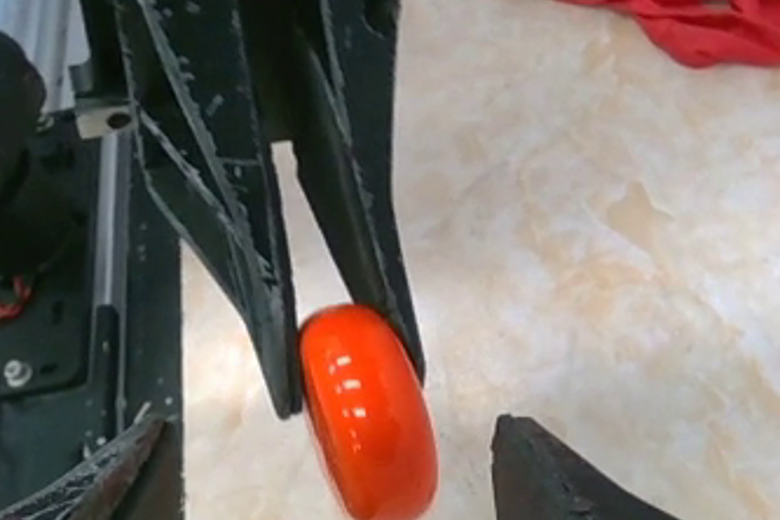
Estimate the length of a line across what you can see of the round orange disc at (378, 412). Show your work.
Physical size ≈ 2.2 cm
Endpoints: (316, 432), (423, 399)
Size in the image = √((423 - 316)² + (432 - 399)²) = 112 px
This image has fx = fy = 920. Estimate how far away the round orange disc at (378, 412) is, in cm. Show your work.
Distance = focal length × physical size / size in the image = 920 × 2.2 / 112 = 18.1 cm
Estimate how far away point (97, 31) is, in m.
0.210
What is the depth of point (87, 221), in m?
0.533
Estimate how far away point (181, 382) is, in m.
0.478
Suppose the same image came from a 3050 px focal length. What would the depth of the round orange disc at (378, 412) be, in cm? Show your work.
Distance = focal length × physical size / size in the image = 3050 × 2.2 / 112 = 59.9 cm
